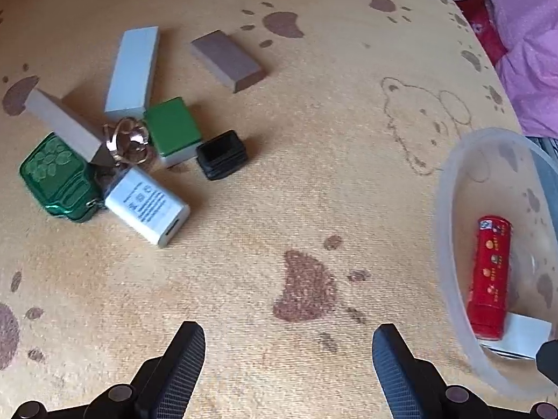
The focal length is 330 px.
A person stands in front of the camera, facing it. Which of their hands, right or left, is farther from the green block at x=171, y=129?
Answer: Left.
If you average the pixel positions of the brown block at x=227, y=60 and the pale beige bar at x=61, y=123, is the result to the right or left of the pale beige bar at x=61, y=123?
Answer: Right.
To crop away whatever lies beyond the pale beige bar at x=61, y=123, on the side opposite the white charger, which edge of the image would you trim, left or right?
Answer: Left.
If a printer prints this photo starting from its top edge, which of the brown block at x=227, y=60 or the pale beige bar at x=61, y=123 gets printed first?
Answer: The brown block.
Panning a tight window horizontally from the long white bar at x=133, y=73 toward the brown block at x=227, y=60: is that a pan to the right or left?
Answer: Right.
